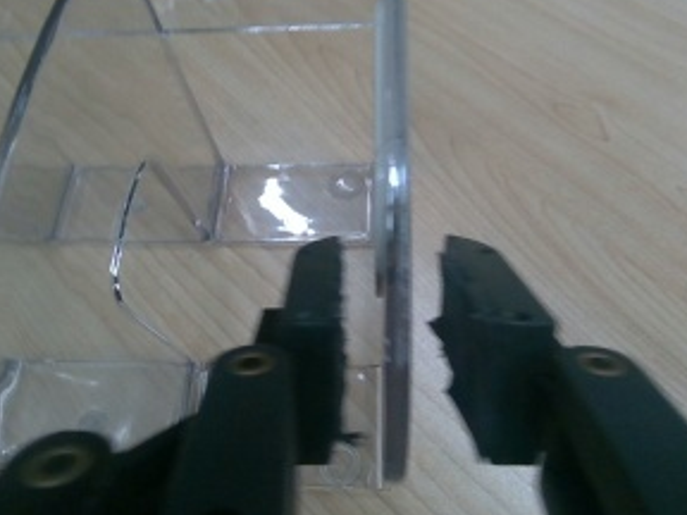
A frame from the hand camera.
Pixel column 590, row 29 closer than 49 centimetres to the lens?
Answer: yes
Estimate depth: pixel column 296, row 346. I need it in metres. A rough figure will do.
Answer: approx. 0.08 metres
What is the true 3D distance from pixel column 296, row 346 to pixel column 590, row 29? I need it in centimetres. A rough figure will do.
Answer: approx. 28 centimetres
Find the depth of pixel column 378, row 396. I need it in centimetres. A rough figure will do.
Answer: approx. 21 centimetres
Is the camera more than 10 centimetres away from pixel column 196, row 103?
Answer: yes
